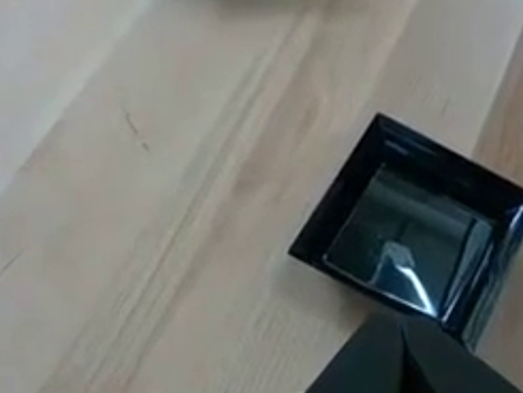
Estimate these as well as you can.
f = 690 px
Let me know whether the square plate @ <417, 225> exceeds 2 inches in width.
Yes.

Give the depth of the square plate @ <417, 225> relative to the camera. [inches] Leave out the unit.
9.0

